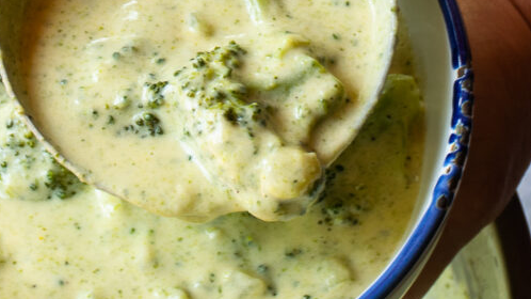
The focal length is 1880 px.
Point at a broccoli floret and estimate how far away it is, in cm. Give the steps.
Pixel: (228, 139)
Opposite edges: (172, 76), (299, 211)
Size in pixels = √((299 − 172)² + (211 − 76)²) = 185 px
Real size ≈ 4.0 cm
Distance from the camera = focal length × real size ÷ size in pixels = 1880 × 4.0 ÷ 185 = 40.6 cm
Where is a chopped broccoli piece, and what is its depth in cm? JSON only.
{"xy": [2, 123], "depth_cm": 43.7}
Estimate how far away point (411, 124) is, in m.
0.436
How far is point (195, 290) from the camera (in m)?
0.419
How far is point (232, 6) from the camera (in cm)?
43.1
